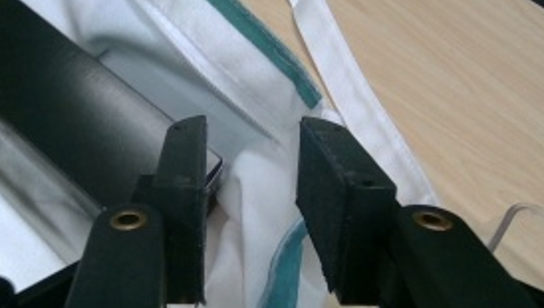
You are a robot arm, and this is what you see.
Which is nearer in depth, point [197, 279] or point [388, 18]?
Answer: point [197, 279]
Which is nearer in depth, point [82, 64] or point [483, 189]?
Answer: point [82, 64]
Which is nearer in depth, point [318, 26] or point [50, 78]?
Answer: point [50, 78]
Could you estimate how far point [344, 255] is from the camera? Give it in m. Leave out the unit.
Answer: 0.081
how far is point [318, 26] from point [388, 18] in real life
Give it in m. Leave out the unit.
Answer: 0.062
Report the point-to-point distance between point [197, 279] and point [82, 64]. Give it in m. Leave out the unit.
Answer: 0.142
